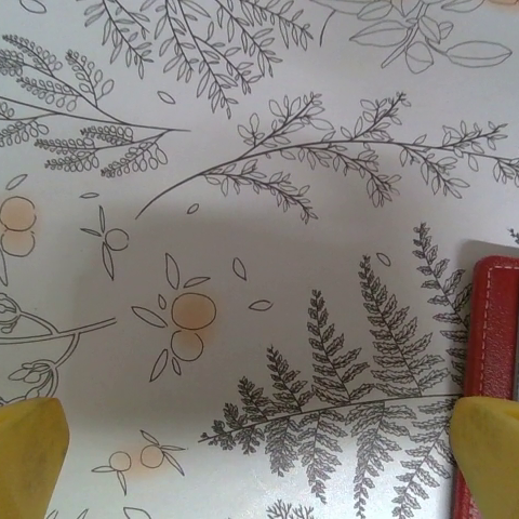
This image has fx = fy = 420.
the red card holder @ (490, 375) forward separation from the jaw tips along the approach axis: 2.4 cm.
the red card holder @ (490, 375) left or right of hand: Right.
